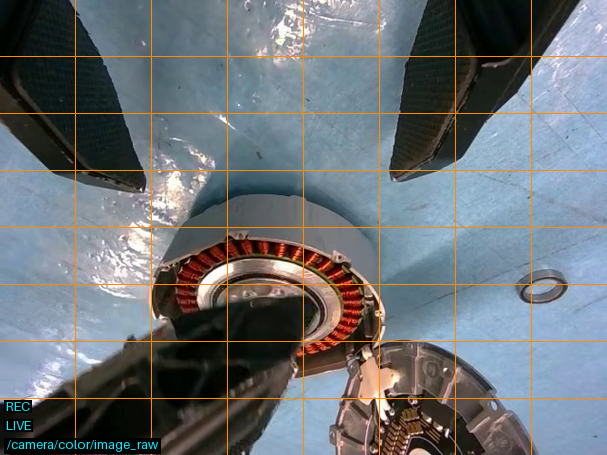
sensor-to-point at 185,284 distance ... 0.15 metres
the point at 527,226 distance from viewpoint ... 0.15 metres
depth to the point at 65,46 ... 0.07 metres
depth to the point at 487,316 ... 0.19 metres
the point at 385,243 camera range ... 0.16 metres
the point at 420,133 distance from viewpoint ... 0.08 metres
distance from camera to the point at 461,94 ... 0.06 metres
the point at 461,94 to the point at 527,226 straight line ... 0.11 metres
